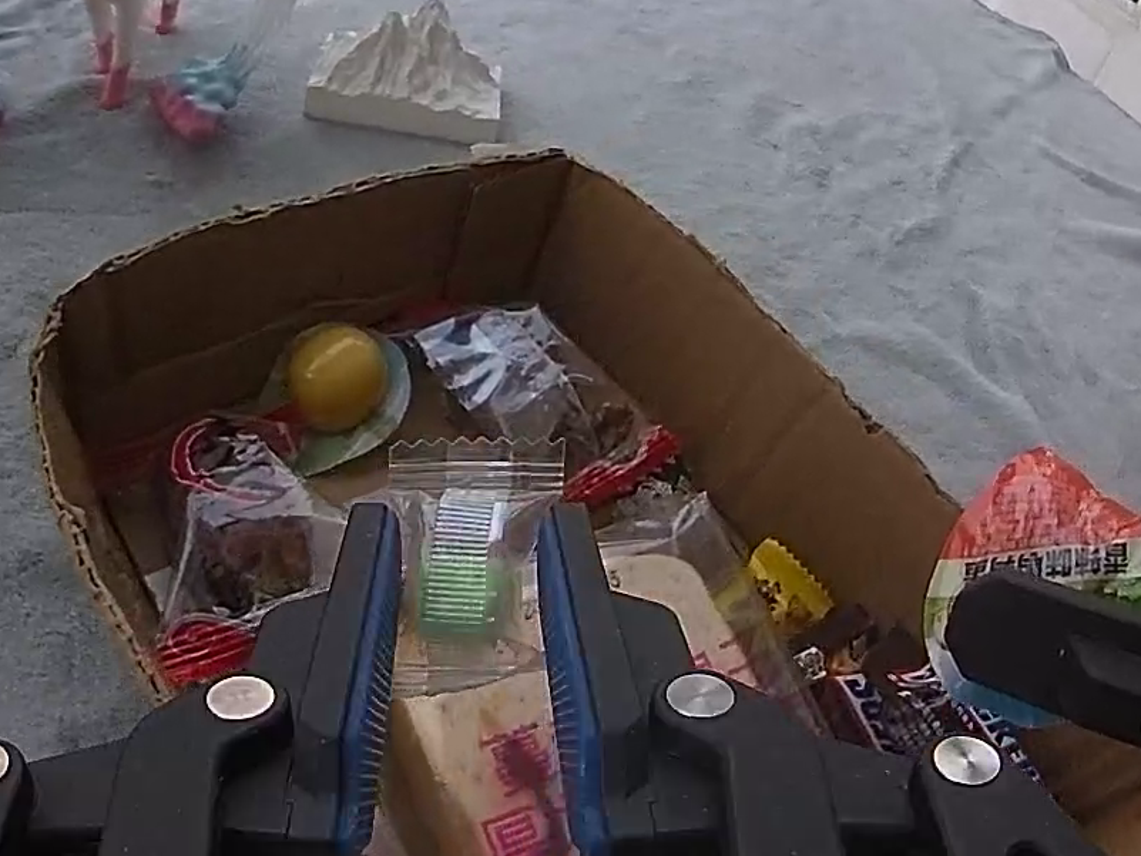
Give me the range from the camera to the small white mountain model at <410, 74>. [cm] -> 36 cm
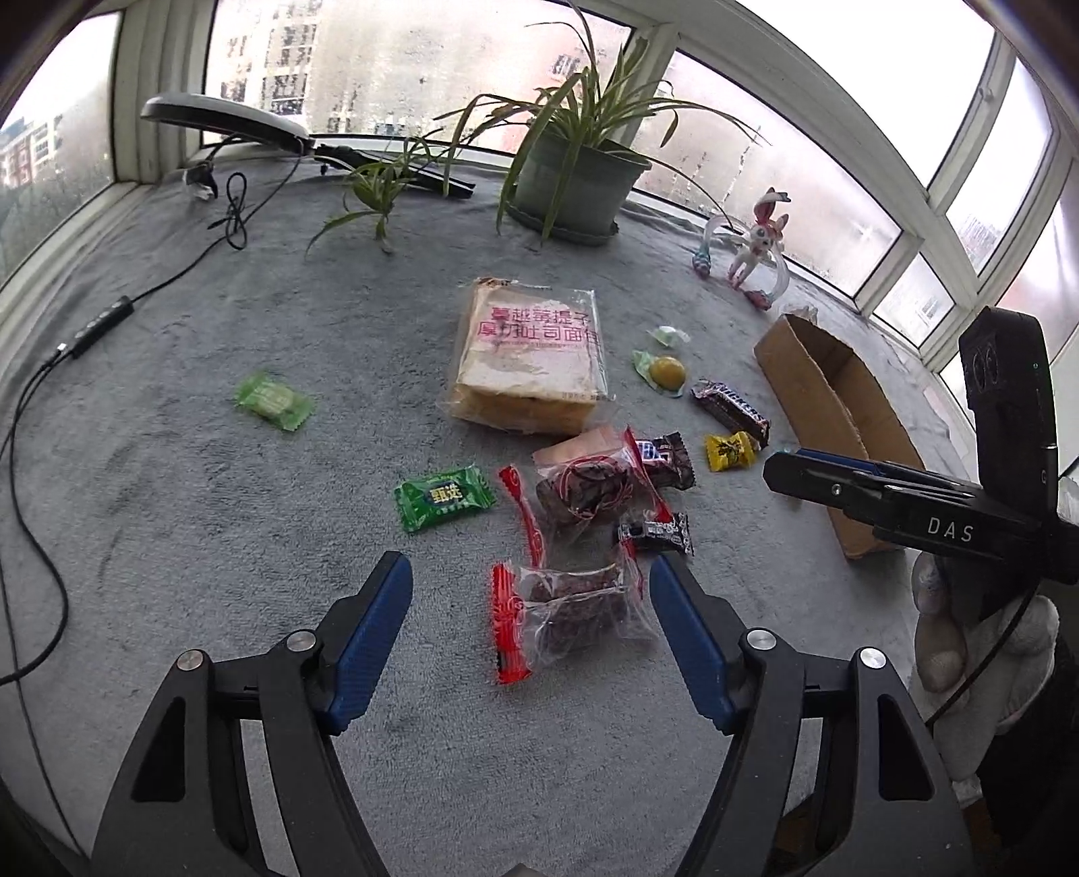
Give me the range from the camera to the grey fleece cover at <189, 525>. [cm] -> 15 cm
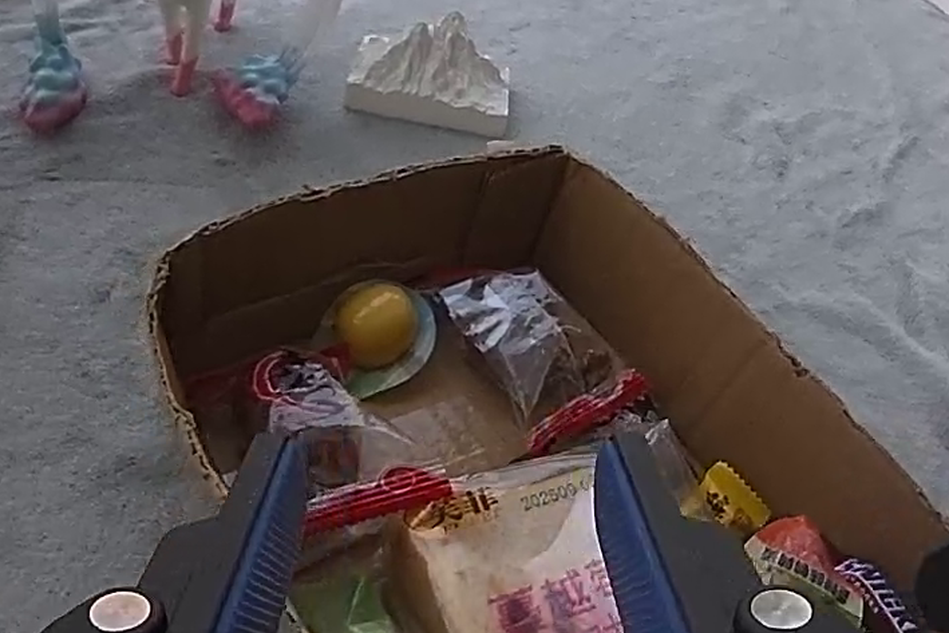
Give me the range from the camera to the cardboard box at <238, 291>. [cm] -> 26 cm
